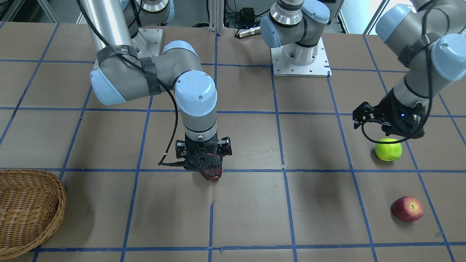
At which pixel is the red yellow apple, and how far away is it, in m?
(408, 209), 0.758 m
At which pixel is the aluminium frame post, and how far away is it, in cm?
(216, 7), 108.9 cm
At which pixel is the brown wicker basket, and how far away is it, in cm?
(32, 202), 75.8 cm
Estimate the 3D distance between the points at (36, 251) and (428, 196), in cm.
121.1
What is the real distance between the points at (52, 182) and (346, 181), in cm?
92.5
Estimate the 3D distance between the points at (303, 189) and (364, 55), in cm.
72.7
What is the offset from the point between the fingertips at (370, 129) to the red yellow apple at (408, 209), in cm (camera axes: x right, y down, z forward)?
12.3, 23.7, 1.8
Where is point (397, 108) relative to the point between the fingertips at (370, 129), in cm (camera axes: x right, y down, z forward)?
-2.1, -4.7, -15.3
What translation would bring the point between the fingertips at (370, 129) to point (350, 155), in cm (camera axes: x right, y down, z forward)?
1.8, 9.0, 16.4
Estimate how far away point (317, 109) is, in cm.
99.8
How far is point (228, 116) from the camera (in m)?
0.956
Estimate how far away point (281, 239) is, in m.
0.755
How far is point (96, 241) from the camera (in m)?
0.730
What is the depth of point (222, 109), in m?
0.978
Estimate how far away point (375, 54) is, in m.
1.172
